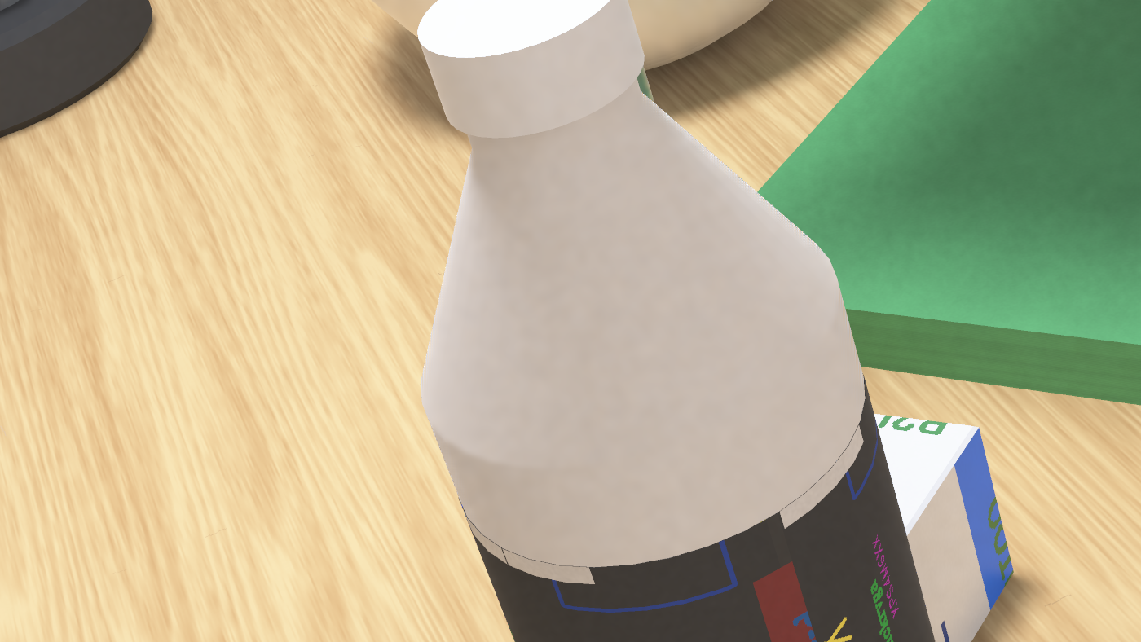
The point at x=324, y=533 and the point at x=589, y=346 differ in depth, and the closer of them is the point at x=589, y=346.
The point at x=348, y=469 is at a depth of 601 mm.
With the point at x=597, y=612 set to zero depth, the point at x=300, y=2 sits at 504 mm.
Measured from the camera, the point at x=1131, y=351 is 524 mm away.
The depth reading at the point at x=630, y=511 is 345 mm.
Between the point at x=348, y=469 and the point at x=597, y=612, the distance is 251 mm.
